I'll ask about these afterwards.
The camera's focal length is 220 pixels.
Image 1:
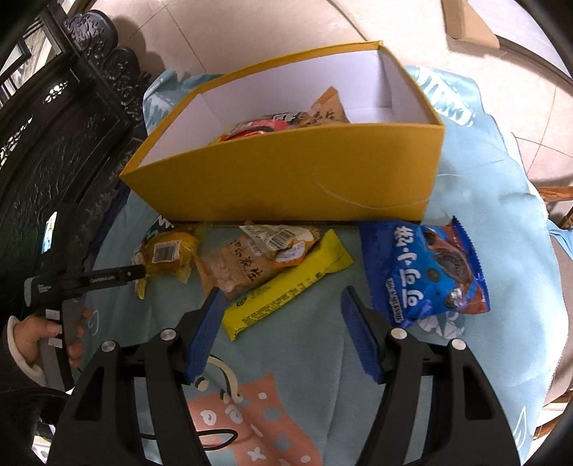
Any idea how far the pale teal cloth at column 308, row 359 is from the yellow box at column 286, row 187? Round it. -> 14 cm
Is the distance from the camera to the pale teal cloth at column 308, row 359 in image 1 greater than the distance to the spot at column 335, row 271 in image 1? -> no
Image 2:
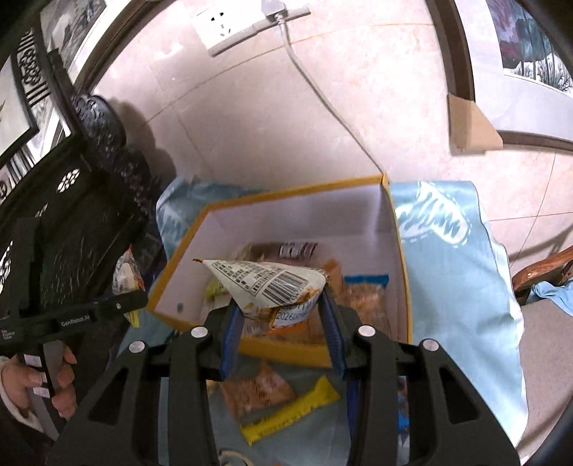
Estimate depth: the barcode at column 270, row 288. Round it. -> 10 cm
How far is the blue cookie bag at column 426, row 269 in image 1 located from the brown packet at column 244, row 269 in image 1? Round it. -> 16 cm
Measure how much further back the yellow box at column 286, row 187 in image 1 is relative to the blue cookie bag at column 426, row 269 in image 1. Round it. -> 4 cm
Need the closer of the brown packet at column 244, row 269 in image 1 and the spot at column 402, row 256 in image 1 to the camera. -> the spot at column 402, row 256 in image 1
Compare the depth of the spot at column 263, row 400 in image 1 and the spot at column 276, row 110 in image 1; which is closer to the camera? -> the spot at column 263, row 400 in image 1
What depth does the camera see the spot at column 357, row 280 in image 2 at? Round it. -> 29 cm
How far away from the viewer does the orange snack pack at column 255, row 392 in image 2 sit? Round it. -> 22 cm
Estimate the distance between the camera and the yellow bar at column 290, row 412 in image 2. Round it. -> 20 cm
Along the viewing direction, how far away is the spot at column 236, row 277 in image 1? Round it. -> 21 cm
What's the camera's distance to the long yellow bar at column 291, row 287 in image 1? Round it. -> 18 cm
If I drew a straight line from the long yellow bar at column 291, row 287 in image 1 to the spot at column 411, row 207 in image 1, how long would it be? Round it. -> 12 cm
